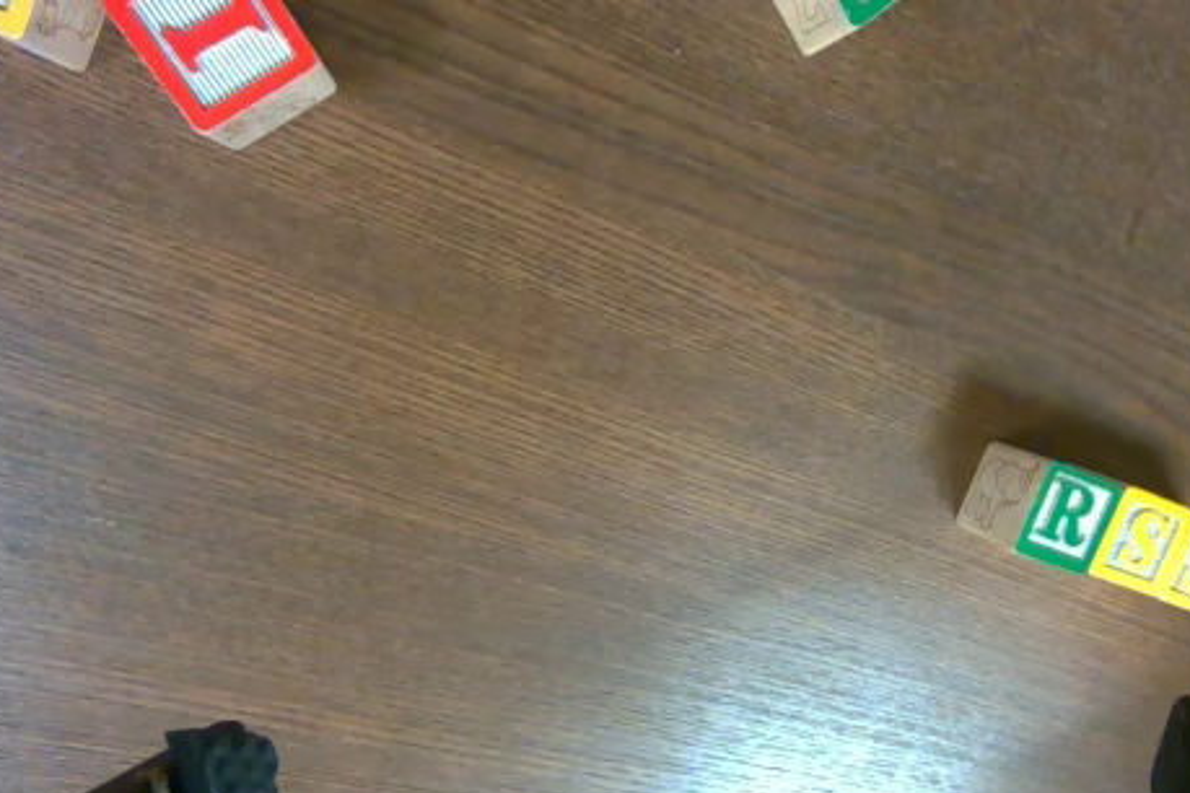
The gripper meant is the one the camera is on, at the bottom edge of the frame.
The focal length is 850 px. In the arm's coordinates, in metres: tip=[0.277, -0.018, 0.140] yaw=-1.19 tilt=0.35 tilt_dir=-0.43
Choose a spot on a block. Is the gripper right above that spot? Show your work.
Block: at (229, 55)
Where the gripper would land: (546, 473)
Offset right in the picture: about -0.065 m
Offset up in the picture: about 0.098 m
Picture right, in the arm's axes = (cos(yaw), sin(yaw)) = (cos(-1.19), sin(-1.19)) = (0.372, -0.928)
Picture up, in the arm's axes = (-sin(yaw), cos(yaw)) = (0.928, 0.372)
Move = offset right * picture right + offset up * picture up = -0.065 * (0.372, -0.928) + 0.098 * (0.928, 0.372) = (0.067, 0.097) m
Goal = tip + move = (0.277, -0.018) + (0.067, 0.097) = (0.344, 0.079) m
Length of the move = sqrt(0.067^2 + 0.097^2) = 0.118 m
Lined up (within 0.02 m)? 0.118 >= 0.02, so no
